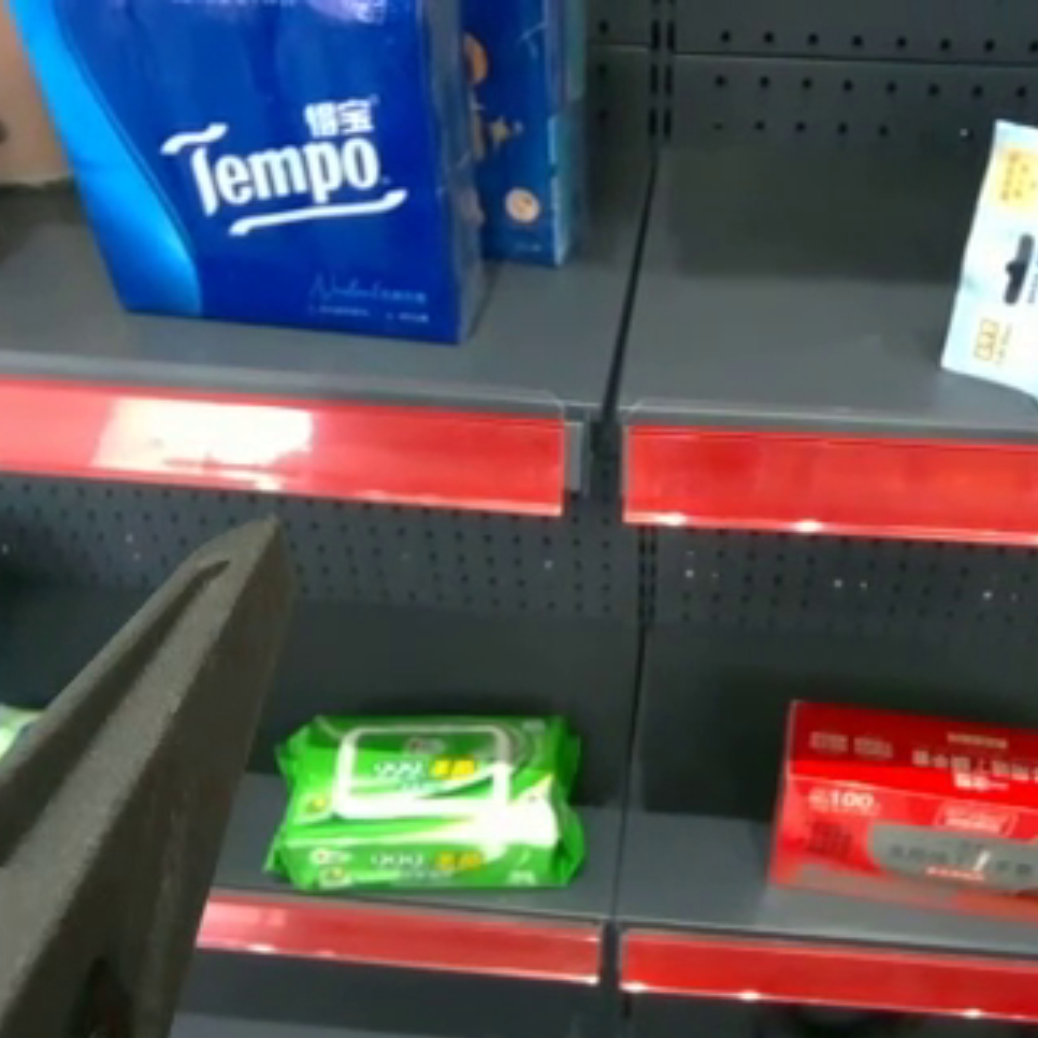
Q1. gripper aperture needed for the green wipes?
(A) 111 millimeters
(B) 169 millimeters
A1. (A)

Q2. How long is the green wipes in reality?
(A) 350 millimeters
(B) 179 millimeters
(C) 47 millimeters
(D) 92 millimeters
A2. (B)

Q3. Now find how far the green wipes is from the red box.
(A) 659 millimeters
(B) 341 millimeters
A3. (B)

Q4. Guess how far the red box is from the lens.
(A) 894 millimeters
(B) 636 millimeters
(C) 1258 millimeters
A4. (B)

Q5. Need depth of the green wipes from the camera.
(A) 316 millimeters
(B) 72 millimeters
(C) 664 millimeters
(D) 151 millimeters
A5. (C)

